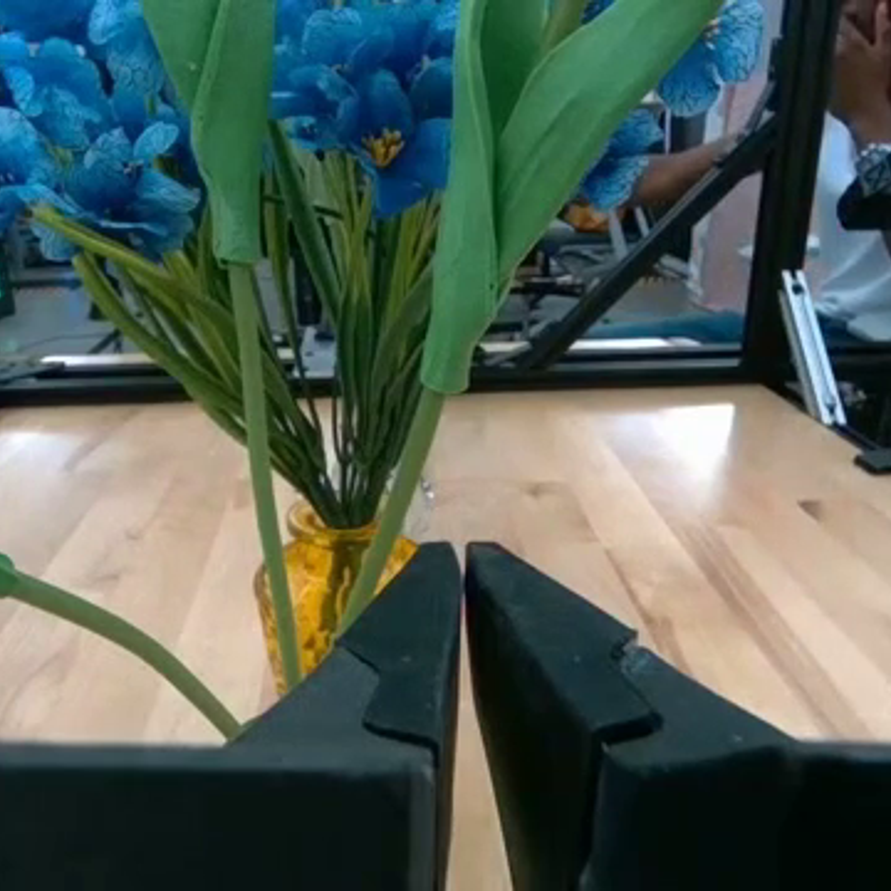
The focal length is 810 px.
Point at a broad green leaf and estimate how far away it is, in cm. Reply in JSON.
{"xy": [587, 90], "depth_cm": 11.3}
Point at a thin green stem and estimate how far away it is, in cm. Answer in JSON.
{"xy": [241, 273], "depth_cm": 17.4}
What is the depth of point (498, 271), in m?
0.13
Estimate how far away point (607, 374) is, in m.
0.76
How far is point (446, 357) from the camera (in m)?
0.14
